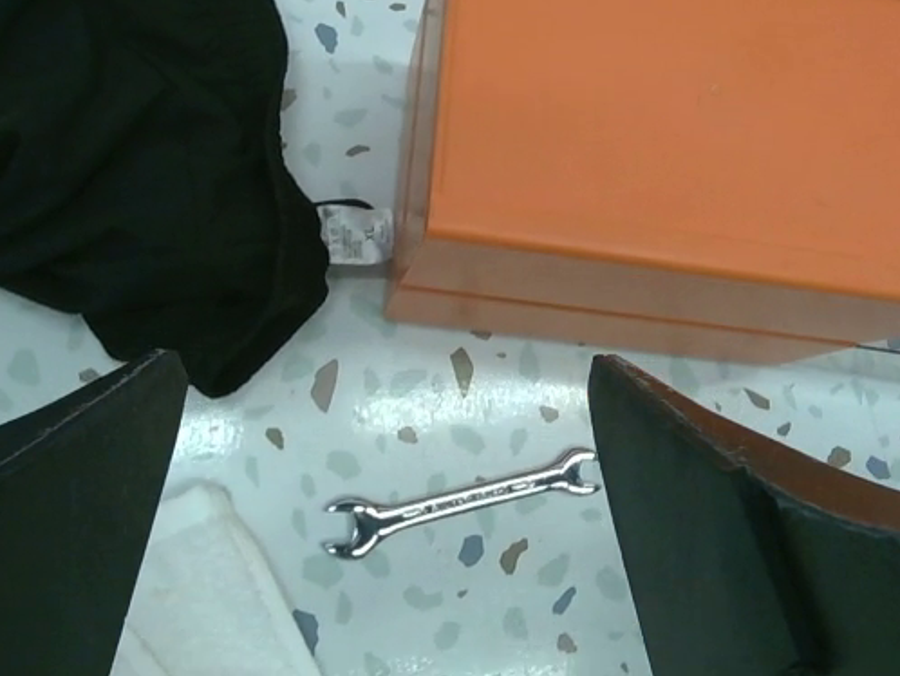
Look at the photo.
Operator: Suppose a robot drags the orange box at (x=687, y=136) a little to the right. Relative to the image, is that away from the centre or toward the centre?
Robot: away from the centre
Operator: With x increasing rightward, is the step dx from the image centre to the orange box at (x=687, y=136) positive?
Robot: yes
